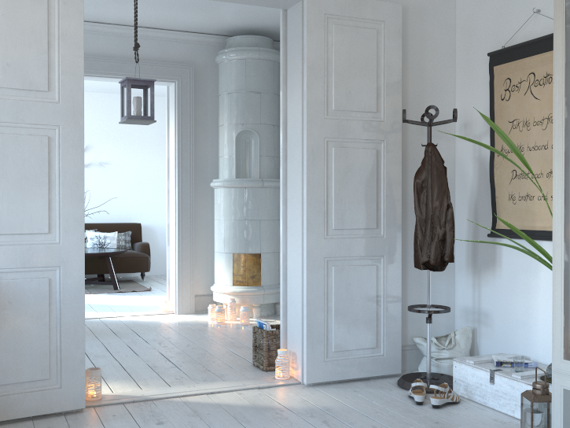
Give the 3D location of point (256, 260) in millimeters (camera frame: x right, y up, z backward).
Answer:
(-271, -448, -6674)

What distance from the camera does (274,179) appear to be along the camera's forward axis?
22.1 feet

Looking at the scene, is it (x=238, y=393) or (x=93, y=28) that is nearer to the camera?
(x=238, y=393)

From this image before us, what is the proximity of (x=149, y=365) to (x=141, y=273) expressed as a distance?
540cm

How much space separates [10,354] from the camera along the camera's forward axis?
3.44 metres

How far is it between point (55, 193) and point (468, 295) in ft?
8.65

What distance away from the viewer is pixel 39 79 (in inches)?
138

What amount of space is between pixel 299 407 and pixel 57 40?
2293 mm

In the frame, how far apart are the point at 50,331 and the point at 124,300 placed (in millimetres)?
4495

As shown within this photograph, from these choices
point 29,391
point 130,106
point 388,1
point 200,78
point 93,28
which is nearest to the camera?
point 29,391

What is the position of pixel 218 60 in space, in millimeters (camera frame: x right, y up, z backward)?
(-648, 1509, -6849)

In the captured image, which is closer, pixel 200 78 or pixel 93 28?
pixel 93 28

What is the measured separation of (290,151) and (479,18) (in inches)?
57.9

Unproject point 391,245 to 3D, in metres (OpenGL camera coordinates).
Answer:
(0.67, -0.20, -4.37)

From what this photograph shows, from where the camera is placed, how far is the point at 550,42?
3824 mm

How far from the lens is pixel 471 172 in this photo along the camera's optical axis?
4506 mm

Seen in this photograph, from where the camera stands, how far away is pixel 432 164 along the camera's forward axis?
4067mm

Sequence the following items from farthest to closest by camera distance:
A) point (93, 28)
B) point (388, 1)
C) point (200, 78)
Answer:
point (200, 78), point (93, 28), point (388, 1)

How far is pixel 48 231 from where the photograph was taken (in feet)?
11.6

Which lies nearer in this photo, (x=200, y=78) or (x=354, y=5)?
(x=354, y=5)

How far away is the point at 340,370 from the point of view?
4.23 metres

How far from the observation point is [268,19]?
647 centimetres

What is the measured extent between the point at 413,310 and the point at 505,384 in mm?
709
